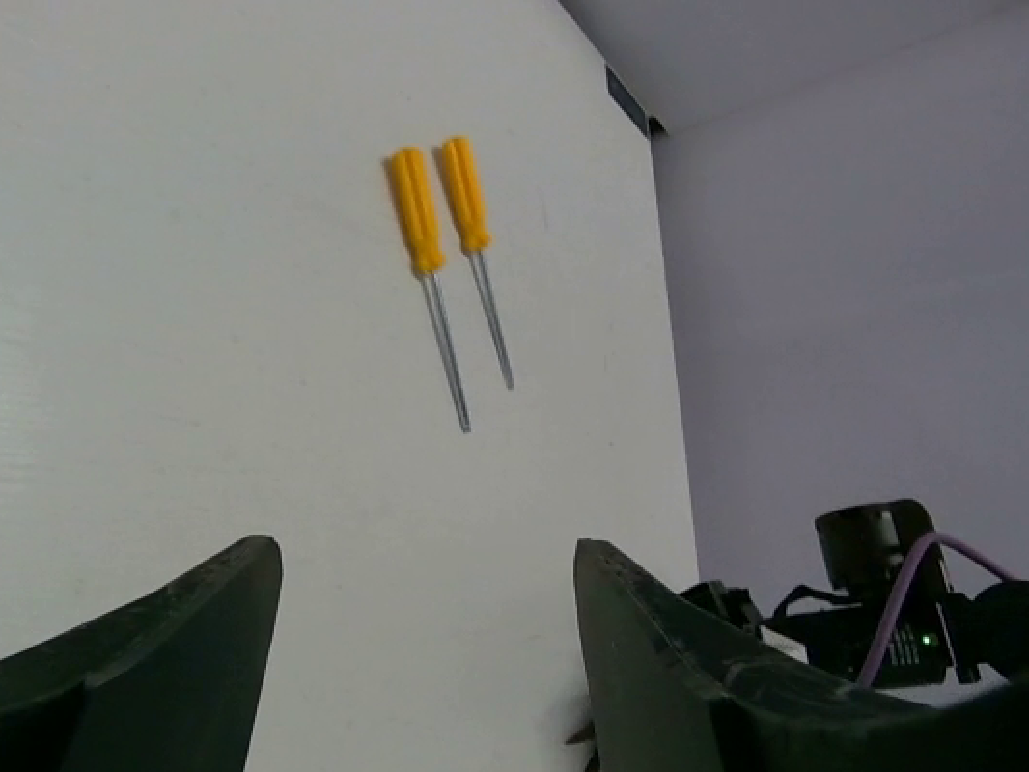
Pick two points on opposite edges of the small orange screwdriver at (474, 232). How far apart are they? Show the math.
Real span ≈ 15.8 cm
Edge pixels: (452, 140), (511, 388)
Apparent span = √((511 - 452)² + (388 - 140)²) = 255 px
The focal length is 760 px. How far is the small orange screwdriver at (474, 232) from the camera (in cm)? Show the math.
Distance from the camera = focal length × real span / apparent span = 760 × 15.8 / 255 = 47.1 cm
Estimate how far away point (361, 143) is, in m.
0.407
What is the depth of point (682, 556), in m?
0.739
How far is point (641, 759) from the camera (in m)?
0.095
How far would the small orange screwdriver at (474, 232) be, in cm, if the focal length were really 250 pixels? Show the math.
Distance from the camera = focal length × real span / apparent span = 250 × 15.8 / 255 = 15.5 cm
